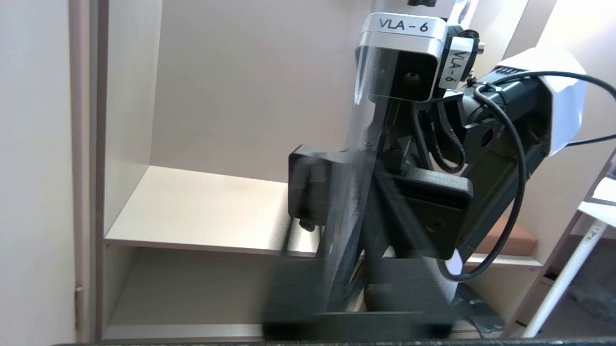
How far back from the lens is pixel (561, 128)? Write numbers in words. thirty-eight centimetres
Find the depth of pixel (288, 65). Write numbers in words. one hundred eighteen centimetres
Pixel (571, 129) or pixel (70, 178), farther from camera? pixel (70, 178)
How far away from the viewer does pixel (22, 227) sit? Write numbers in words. forty-five centimetres
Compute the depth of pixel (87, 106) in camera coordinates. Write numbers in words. sixty-one centimetres
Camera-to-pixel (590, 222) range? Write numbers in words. one hundred ten centimetres
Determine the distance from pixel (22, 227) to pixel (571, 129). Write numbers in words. seventy-six centimetres
